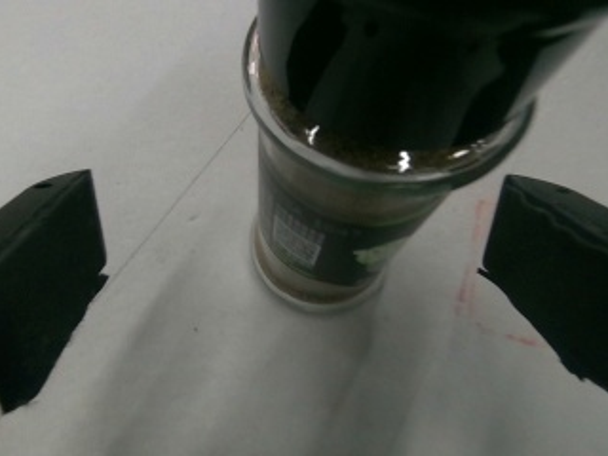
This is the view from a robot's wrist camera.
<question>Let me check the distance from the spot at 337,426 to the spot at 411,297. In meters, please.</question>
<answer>around 0.043 meters</answer>
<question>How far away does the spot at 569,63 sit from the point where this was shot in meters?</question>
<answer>around 0.177 meters</answer>
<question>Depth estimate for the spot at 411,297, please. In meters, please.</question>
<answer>around 0.128 meters</answer>
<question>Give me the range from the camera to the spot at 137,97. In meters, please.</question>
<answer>around 0.149 meters</answer>
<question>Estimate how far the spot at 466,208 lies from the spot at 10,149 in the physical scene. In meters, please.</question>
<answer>around 0.159 meters</answer>
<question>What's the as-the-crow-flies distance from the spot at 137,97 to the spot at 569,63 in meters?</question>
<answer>around 0.174 meters</answer>
